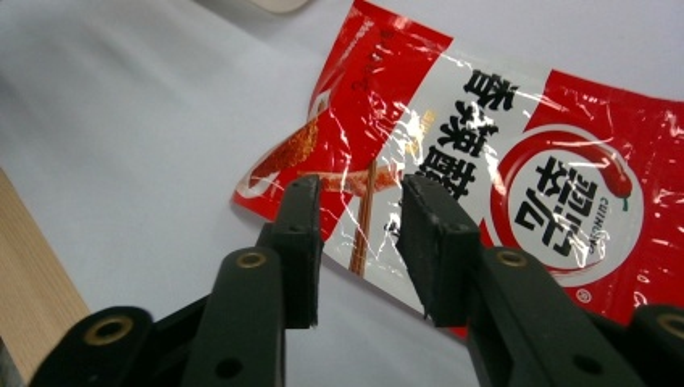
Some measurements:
### I'd like the distance from the camera to pixel 352,208. Use cm. Number only.
17.1

### As seen in the photo, which lies farther from the camera: pixel 321,336 or pixel 549,81?
pixel 549,81

### Tell me the distance between pixel 236,112 and pixel 129,76. Use cm. Number only.
10.1

